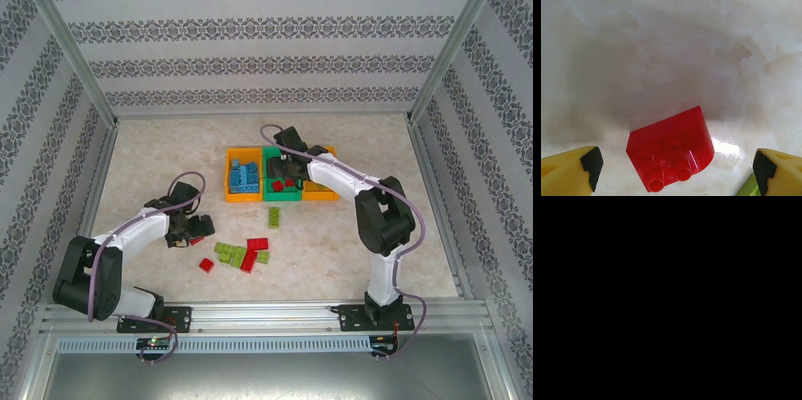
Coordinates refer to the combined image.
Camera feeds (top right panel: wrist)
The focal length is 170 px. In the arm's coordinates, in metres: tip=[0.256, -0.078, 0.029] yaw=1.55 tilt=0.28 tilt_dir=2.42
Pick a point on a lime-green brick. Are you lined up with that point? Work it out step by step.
Lime-green brick: pixel (747, 188)
Spot straight below the gripper: (677, 155)
Error right in the picture ≈ 0.056 m
Error up in the picture ≈ -0.043 m
Picture right, in the arm's axes = (cos(yaw), sin(yaw)) = (cos(1.55), sin(1.55)) = (0.021, 1.000)
Picture up, in the arm's axes = (-sin(yaw), cos(yaw)) = (-1.000, 0.021)
Move = error right × picture right + error up × picture up = 0.056 × (0.021, 1.000) + (-0.043) × (-1.000, 0.021) = (0.044, 0.055) m
Goal = tip + move = (0.256, -0.078) + (0.044, 0.055) = (0.300, -0.023) m
Distance to move = √(0.044² + 0.055²) = 0.070 m
Lined up (within 0.02 m)? 0.070 ≥ 0.02, so no
